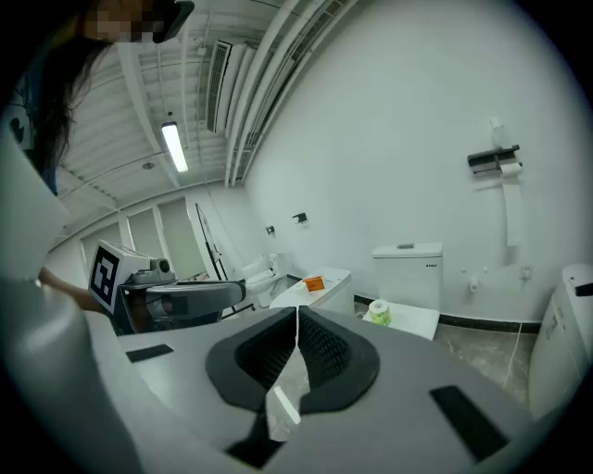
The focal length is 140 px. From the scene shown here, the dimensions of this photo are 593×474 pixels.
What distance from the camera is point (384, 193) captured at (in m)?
0.883

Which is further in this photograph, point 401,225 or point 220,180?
point 220,180

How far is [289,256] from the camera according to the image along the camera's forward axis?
2.469 m

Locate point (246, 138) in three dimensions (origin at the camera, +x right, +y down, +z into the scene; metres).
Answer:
(-0.834, -1.661, 1.992)

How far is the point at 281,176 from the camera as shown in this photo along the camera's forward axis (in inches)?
75.78

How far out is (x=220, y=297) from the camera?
0.131 metres

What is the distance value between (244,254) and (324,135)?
3.097 m

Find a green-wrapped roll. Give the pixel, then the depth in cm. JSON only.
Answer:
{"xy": [379, 312], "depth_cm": 53.9}

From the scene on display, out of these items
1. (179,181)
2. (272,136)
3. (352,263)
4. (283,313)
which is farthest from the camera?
(179,181)

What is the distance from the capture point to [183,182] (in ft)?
8.792

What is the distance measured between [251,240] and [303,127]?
111.47 inches

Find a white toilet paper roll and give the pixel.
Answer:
[506, 168]

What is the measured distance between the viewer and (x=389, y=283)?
674 millimetres

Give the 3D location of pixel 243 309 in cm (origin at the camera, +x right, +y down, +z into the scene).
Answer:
(-77.6, 105.8, 183.2)

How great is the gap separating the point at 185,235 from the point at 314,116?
3519 mm

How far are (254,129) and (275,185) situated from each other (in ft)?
3.230

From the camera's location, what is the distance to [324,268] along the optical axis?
4.350ft

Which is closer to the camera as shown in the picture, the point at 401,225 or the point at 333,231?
the point at 401,225

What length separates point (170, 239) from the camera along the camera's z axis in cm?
267.8
